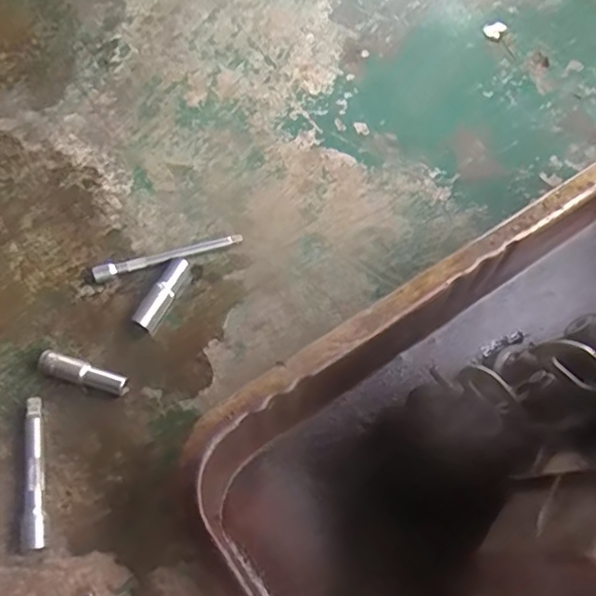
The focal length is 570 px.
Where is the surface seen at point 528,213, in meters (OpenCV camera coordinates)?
(0.205, -0.076, 0.509)

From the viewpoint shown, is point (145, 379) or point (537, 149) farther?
point (537, 149)

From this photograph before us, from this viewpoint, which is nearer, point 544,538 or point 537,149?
point 544,538

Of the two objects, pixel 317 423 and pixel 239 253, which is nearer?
pixel 317 423

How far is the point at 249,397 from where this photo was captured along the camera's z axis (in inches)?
16.73

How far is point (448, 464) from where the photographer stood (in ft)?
1.538

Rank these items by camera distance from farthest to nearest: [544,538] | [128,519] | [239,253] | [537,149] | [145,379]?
[537,149] > [239,253] > [145,379] > [128,519] > [544,538]

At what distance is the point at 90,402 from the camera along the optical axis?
519mm

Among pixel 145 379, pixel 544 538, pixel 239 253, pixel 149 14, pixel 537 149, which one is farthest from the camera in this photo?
pixel 149 14

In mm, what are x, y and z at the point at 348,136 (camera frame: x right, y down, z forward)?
(59, -188, 669)

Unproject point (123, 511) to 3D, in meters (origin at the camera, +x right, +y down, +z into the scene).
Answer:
(-0.146, 0.179, 0.480)

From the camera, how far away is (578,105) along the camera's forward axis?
2.307 feet

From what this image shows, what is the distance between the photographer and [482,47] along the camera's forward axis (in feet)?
2.434

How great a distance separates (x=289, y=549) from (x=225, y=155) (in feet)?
1.374

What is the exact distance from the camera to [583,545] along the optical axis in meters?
0.295

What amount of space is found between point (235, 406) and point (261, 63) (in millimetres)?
472

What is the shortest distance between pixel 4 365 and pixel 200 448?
242 mm

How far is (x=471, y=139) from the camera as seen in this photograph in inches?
26.45

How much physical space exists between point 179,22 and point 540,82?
1.530ft

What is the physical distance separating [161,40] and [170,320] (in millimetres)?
389

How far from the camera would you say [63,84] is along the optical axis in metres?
0.678

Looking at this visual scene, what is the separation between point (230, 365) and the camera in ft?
1.785

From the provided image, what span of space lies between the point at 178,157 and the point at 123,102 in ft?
0.337
